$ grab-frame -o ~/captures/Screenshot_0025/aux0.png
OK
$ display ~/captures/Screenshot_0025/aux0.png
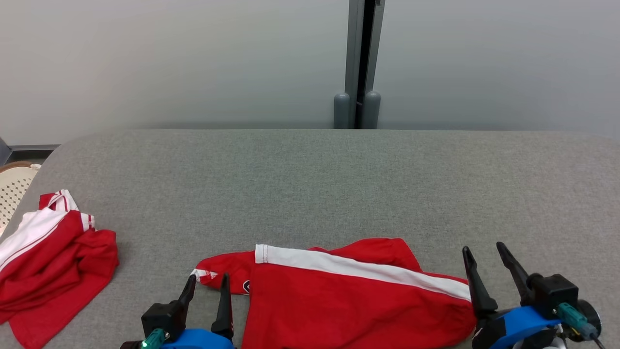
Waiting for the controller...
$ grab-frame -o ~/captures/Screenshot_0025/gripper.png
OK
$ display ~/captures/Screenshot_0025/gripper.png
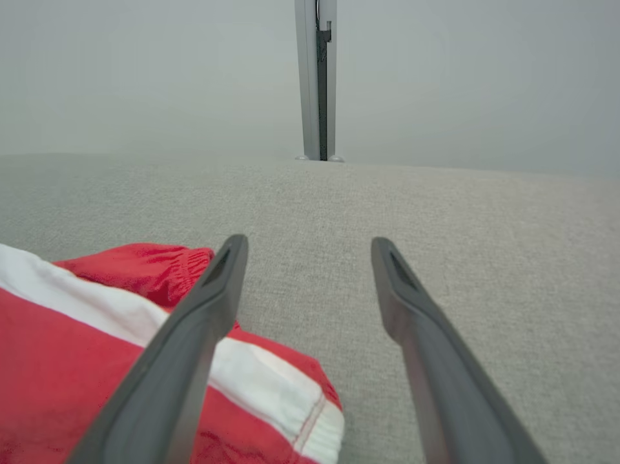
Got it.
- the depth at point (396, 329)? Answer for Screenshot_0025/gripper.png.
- approximately 0.084 m
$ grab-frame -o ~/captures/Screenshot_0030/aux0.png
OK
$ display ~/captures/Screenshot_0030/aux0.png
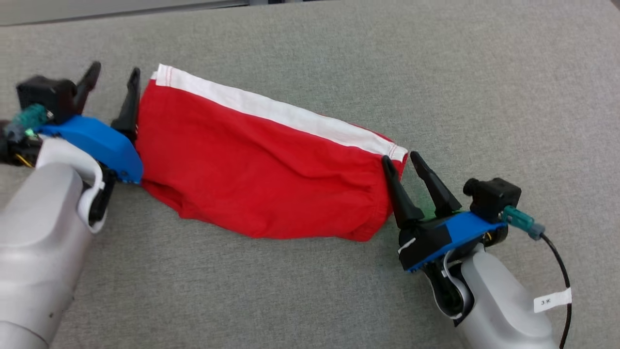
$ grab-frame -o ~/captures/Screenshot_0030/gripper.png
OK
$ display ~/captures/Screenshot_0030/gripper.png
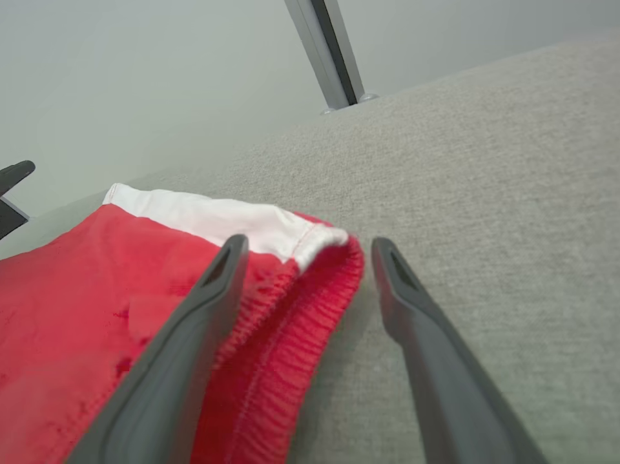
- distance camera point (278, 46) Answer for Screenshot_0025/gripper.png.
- approximately 0.599 m
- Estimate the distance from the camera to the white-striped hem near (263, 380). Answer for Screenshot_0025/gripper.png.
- approximately 0.114 m
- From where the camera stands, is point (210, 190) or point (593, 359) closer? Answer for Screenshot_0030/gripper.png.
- point (593, 359)
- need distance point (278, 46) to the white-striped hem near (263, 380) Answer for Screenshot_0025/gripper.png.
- approximately 0.635 m
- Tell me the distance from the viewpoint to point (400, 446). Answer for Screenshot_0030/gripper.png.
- approximately 0.090 m
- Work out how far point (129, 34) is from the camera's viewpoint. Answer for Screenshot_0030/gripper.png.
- approximately 0.533 m
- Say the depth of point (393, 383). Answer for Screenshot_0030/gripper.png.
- approximately 0.102 m
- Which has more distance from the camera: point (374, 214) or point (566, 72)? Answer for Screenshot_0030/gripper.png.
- point (566, 72)
